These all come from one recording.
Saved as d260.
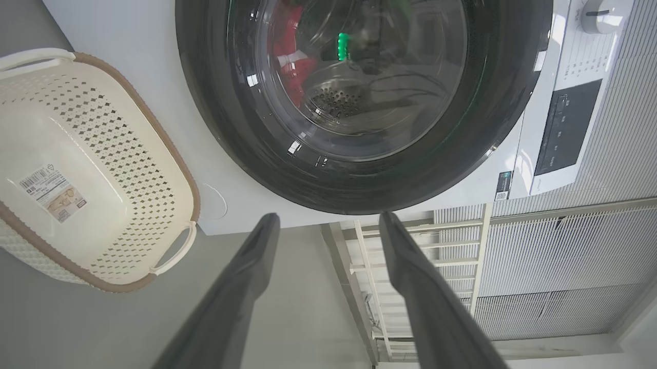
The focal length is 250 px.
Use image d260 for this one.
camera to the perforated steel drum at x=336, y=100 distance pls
The depth is 475 mm.
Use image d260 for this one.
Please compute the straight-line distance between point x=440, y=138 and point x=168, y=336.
Around 662 mm, point to point.
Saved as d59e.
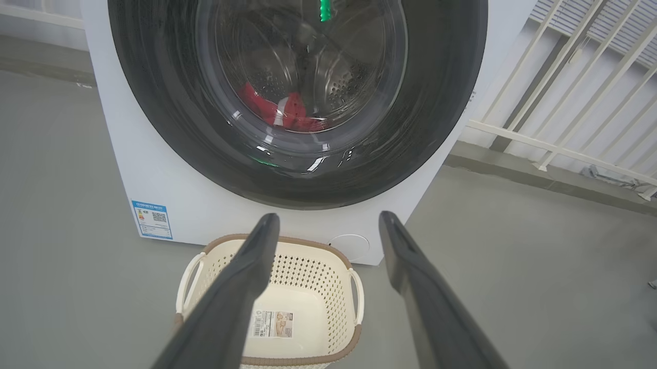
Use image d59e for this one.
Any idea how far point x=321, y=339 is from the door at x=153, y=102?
Somewhere around 528 mm.
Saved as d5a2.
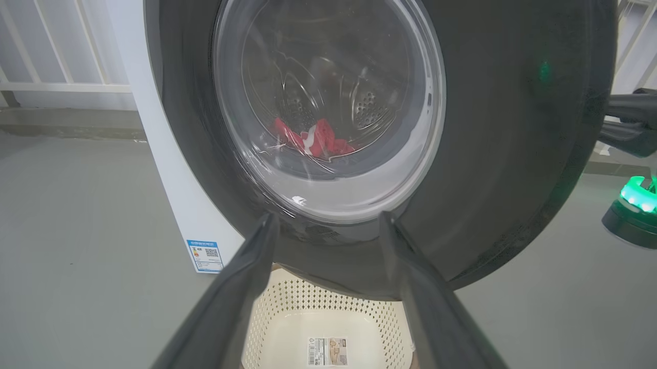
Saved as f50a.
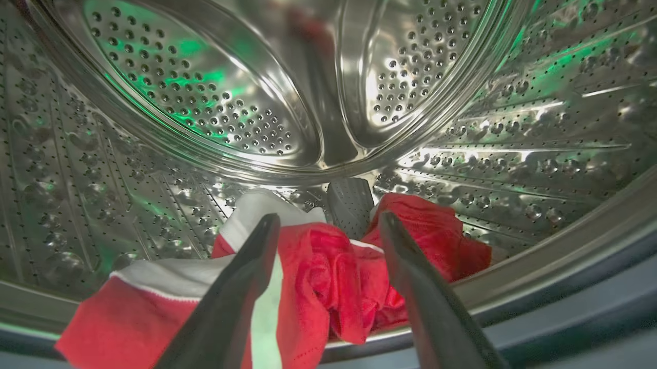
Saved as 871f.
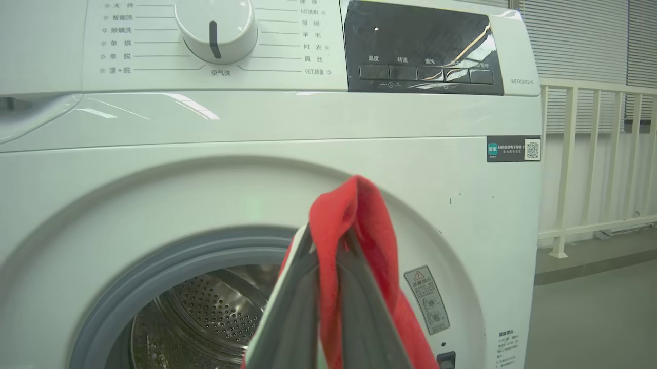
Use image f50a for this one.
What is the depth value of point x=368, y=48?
I'd estimate 285 mm.
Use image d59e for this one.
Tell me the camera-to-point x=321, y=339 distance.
Maybe 524 mm.
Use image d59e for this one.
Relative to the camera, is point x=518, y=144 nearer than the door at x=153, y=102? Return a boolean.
False
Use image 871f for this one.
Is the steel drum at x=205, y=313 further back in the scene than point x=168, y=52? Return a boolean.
True
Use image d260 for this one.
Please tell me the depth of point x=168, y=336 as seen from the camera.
Somewhere near 518 mm.
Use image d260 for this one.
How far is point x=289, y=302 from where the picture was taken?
Maybe 1101 mm.
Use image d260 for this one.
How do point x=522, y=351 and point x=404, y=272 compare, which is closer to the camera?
Point x=404, y=272 is in front.
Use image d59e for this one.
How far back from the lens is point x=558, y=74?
Somewhere near 1315 mm.
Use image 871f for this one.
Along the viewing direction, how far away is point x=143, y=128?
The camera is 173 mm from point x=143, y=128.
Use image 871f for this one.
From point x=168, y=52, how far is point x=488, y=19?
I get 281 mm.
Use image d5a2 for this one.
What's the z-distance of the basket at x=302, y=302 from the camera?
Close to 578 mm.
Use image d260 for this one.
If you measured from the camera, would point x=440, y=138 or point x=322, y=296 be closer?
Point x=440, y=138 is closer.
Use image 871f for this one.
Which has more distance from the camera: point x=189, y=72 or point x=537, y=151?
Point x=537, y=151 is deeper.
